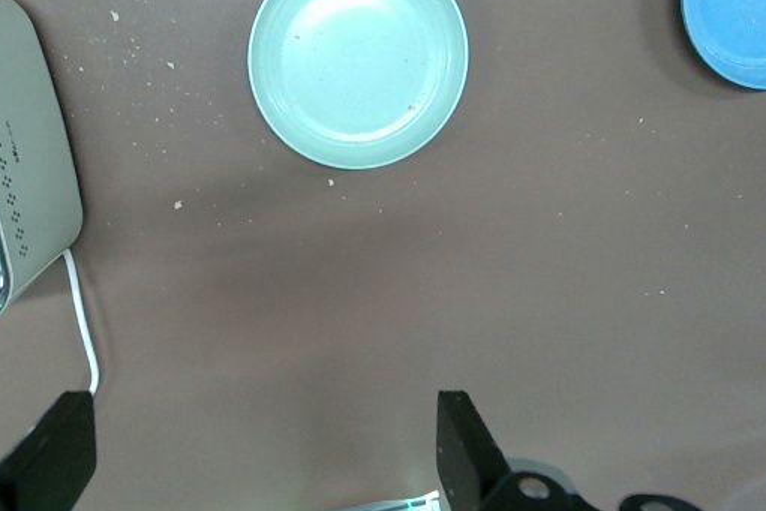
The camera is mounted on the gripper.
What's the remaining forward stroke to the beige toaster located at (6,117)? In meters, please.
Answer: It's 0.275 m.
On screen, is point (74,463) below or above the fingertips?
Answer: Point (74,463) appears below the fingertips in the image.
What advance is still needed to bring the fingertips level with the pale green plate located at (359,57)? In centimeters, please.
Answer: 39.3 cm forward.
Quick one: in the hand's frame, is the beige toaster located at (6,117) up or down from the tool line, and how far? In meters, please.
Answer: In the tool frame, the vertical correction needed to align with the beige toaster located at (6,117) is 0.087 m up.
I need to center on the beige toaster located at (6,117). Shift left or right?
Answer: Left, I think.
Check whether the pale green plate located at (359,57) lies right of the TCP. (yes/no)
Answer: Yes
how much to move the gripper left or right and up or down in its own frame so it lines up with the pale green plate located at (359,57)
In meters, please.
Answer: Move the gripper 0.061 m right and 0.145 m up.
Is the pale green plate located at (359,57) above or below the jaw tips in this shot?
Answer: The pale green plate located at (359,57) appears above the jaw tips in the shot.
